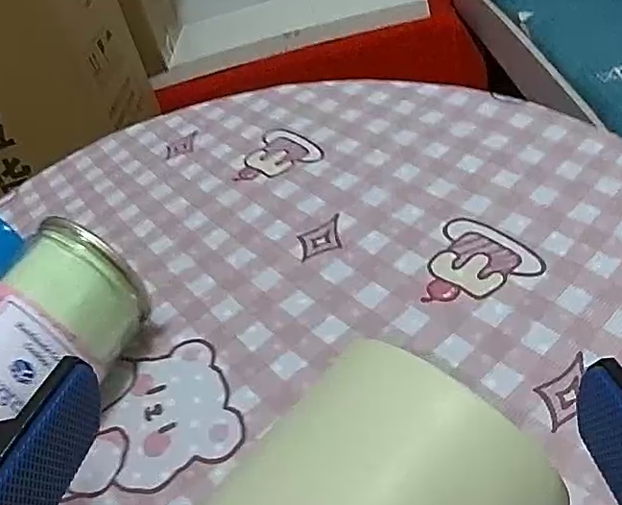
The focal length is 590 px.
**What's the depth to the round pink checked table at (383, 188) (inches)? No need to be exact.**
Around 12 inches.

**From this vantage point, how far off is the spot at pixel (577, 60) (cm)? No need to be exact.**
Around 87 centimetres.

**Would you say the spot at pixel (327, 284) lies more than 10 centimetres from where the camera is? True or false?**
True.

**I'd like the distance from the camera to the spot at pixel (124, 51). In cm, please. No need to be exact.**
Around 111 centimetres.

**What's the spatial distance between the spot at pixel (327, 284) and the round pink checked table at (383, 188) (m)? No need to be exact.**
Around 0.07 metres.

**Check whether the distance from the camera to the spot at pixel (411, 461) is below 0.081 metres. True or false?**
False.

